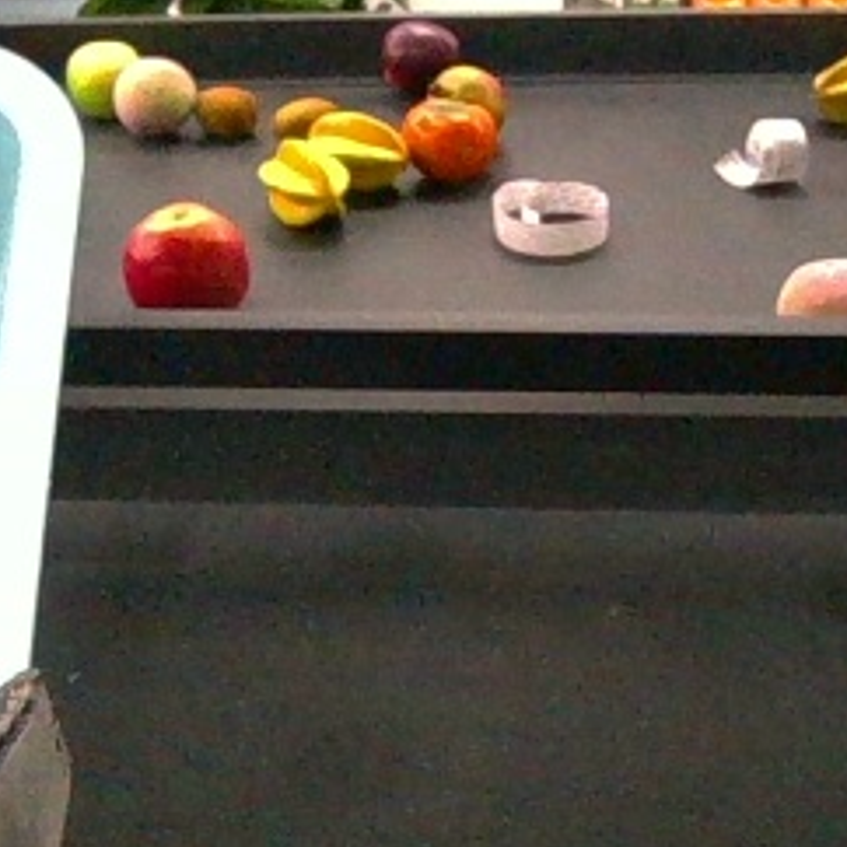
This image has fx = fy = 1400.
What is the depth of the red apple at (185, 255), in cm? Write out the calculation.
Physical size ≈ 9.2 cm
Opposite edges: (124, 255), (246, 255)
Apparent size = 246 - 124 = 122 px
Depth = focal length * physical size / apparent size = 1400 * 9.2 / 122 = 105.6 cm
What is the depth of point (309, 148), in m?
1.271
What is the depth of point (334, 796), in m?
0.662
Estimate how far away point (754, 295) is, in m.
1.093
